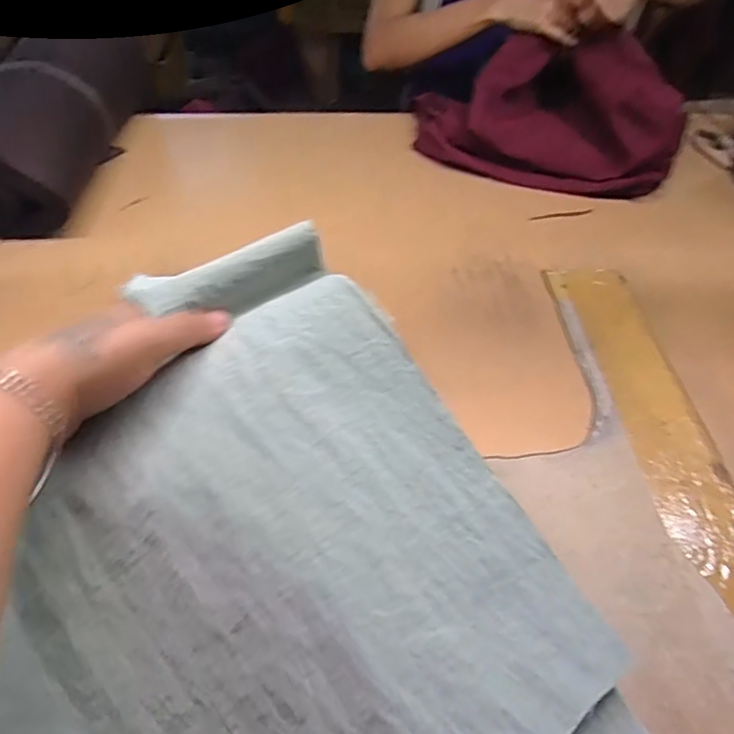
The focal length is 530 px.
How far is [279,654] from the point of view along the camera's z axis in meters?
0.202

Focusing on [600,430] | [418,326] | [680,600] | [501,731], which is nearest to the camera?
[501,731]

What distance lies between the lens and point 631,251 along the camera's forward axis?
79.0 centimetres

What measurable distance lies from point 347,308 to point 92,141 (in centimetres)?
58.0

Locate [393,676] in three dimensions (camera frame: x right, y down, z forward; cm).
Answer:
(0.9, 11.2, 19.0)

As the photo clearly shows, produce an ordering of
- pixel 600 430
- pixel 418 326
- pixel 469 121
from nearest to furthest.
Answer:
pixel 600 430
pixel 418 326
pixel 469 121

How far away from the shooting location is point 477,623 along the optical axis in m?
0.206

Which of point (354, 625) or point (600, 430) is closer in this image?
point (354, 625)

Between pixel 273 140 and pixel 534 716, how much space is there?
75.6 centimetres

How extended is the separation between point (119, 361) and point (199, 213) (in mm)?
483

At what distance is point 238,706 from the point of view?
0.207 m

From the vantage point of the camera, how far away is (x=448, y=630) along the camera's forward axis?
0.201 metres

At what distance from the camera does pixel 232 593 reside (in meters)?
0.213

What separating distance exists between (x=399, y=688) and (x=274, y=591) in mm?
58

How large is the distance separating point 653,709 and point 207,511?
309 mm

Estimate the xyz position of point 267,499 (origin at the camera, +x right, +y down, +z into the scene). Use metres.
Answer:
(-0.042, 0.056, 0.222)

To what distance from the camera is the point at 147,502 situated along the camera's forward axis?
0.235 m

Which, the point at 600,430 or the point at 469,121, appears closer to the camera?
the point at 600,430

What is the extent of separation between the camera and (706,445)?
451 mm

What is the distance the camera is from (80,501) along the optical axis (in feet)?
0.798

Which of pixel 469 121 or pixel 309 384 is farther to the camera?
pixel 469 121

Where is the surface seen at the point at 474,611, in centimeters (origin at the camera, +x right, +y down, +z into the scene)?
(4.3, 9.7, 20.9)

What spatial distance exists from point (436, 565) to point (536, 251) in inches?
20.10
